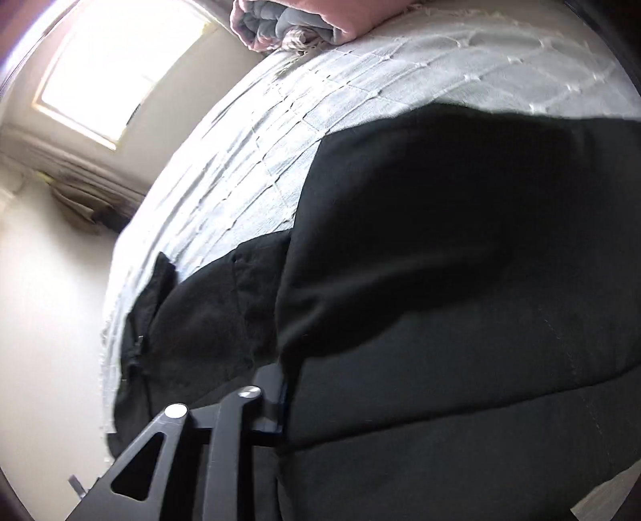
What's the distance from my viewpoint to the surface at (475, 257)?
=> 80mm
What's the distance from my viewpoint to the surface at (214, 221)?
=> 299mm
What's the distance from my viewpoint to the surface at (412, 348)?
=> 78mm
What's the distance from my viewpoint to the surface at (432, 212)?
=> 83mm
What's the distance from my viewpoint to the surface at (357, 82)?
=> 198mm
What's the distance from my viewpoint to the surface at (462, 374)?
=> 64mm
